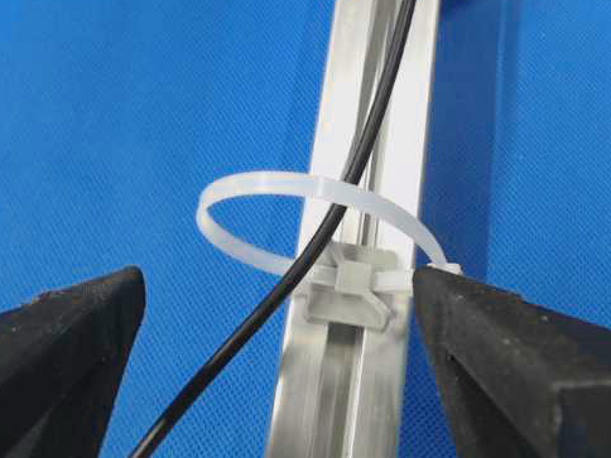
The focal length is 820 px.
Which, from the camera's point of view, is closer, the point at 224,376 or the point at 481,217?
the point at 224,376

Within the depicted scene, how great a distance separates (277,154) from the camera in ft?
0.800

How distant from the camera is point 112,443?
0.675 feet

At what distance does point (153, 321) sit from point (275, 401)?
0.051 m

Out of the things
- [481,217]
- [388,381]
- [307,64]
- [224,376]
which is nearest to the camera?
[388,381]

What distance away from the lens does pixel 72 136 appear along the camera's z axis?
0.245 meters

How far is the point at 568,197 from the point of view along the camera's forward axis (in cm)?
23.9

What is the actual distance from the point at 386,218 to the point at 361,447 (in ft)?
0.186

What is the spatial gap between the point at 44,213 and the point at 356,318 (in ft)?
0.333

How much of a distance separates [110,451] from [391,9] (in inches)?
5.63

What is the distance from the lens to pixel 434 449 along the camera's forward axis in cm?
20.6

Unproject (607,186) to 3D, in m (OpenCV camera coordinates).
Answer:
(0.088, -0.012, 0.240)

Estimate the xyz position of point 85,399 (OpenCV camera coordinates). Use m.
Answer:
(-0.035, 0.027, 0.128)

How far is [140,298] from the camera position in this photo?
152 mm

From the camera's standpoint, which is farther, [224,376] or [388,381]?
[224,376]

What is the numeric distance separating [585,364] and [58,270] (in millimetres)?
163

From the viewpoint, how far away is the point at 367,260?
193mm

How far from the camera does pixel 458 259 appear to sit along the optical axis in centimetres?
23.0

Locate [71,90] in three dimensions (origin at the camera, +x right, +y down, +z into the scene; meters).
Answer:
(-0.072, -0.043, 0.253)

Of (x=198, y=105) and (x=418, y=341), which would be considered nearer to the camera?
(x=418, y=341)

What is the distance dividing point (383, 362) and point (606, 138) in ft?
0.363

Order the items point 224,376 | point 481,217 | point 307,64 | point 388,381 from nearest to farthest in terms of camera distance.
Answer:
point 388,381 → point 224,376 → point 481,217 → point 307,64

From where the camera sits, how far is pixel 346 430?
0.185m
